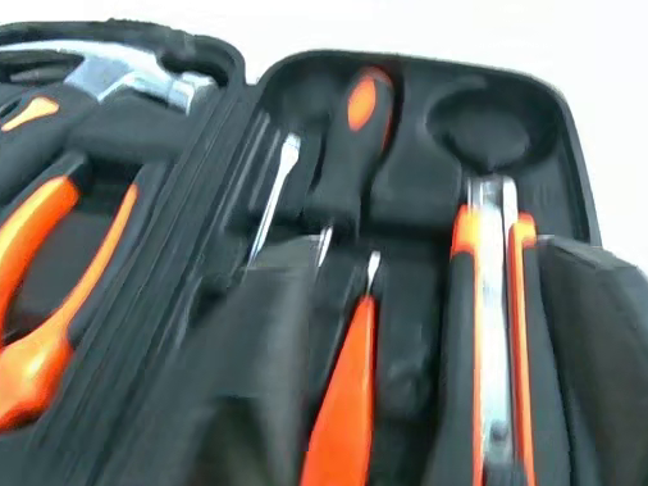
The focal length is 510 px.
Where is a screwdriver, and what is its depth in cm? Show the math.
Pixel: (360, 123)
Opposite edges: (324, 154), (372, 169)
Apparent size = sqrt((372 - 324)^2 + (169 - 154)^2) = 50 px
True size ≈ 1.8 cm
Depth = focal length * true size / apparent size = 510 * 1.8 / 50 = 18.4 cm
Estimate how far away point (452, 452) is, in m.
0.11
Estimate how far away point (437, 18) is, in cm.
28.0
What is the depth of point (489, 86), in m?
0.21
